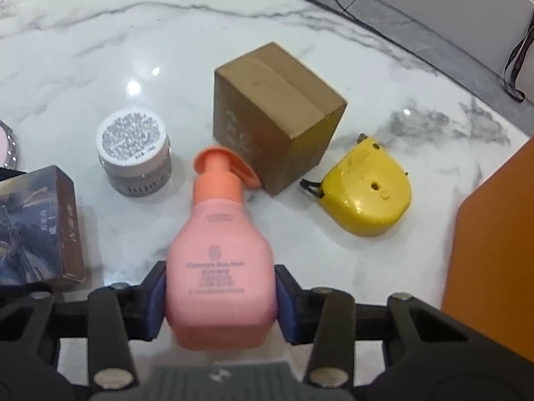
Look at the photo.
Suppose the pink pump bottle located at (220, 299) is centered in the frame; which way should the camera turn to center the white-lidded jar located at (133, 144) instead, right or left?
Left.

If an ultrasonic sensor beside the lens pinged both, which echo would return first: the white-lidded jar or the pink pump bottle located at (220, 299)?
The pink pump bottle.

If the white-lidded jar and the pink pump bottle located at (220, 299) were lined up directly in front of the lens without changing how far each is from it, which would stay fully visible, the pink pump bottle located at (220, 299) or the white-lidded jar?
The pink pump bottle.

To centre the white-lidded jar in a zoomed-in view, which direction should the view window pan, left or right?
Left.

